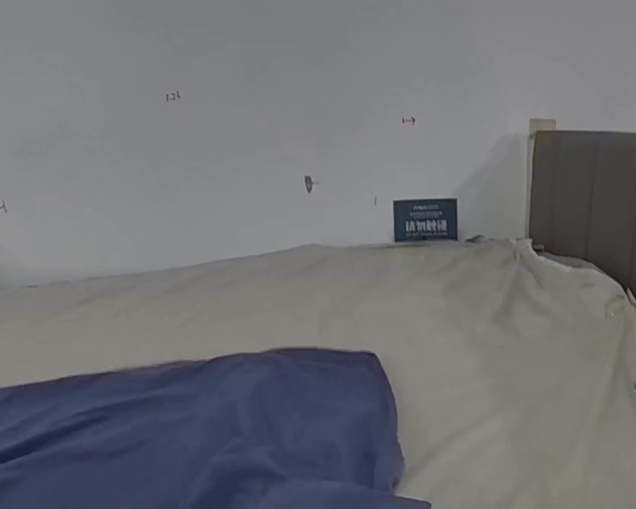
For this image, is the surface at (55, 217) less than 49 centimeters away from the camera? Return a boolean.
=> False
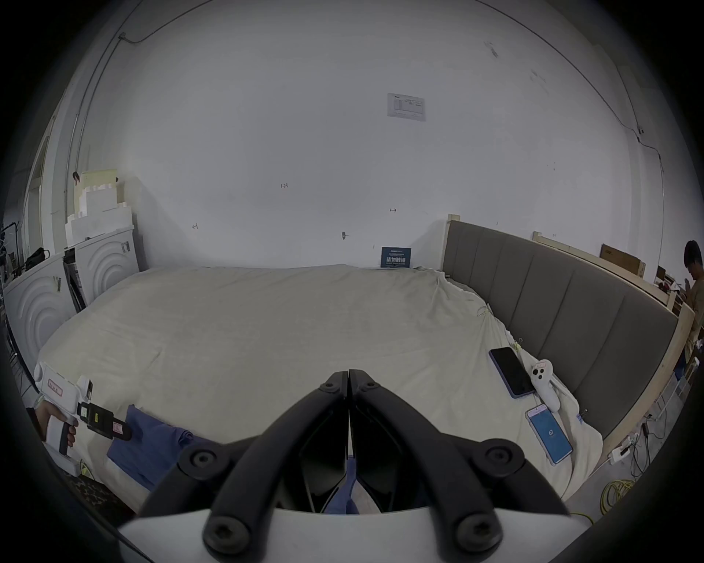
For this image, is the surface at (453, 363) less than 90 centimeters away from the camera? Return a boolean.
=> True
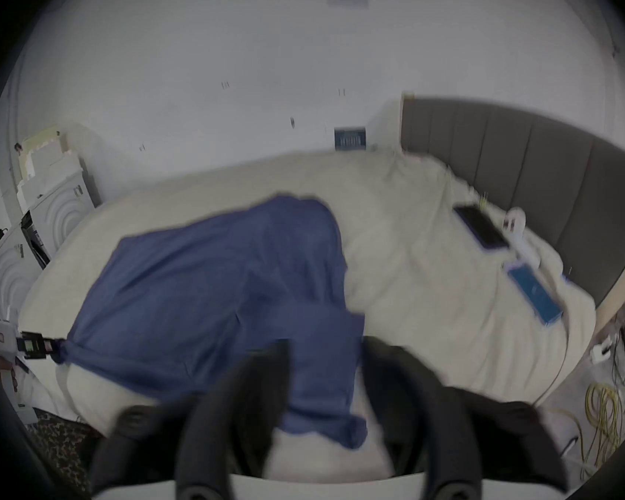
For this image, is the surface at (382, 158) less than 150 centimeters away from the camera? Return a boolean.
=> True
